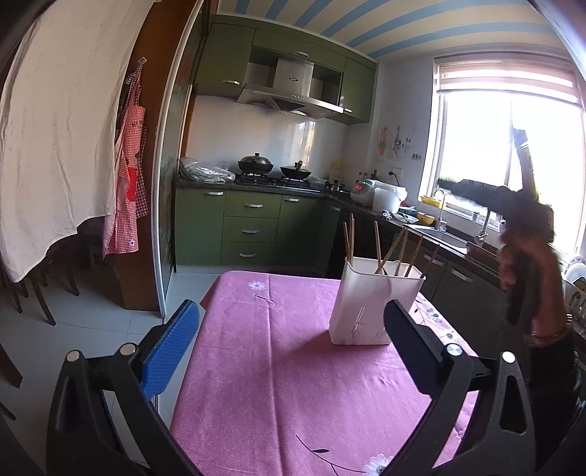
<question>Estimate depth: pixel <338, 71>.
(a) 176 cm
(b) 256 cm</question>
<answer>(a) 176 cm</answer>
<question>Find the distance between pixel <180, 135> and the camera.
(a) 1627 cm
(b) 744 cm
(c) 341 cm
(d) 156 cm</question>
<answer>(d) 156 cm</answer>
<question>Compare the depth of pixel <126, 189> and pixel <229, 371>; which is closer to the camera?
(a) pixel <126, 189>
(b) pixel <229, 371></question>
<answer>(b) pixel <229, 371></answer>
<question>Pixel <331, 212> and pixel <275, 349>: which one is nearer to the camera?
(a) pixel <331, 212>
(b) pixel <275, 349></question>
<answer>(b) pixel <275, 349></answer>
